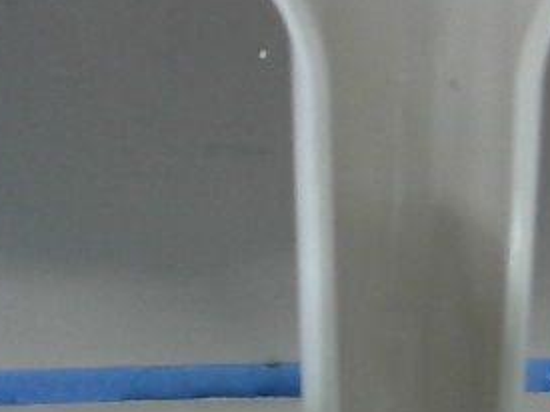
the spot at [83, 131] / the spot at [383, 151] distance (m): 0.065
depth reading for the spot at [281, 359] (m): 0.209
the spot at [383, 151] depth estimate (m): 0.158
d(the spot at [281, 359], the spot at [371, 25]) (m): 0.085
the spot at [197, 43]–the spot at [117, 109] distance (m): 0.021
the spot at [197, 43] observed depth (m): 0.183
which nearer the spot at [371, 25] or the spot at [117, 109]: spot at [371, 25]
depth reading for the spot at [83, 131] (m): 0.190
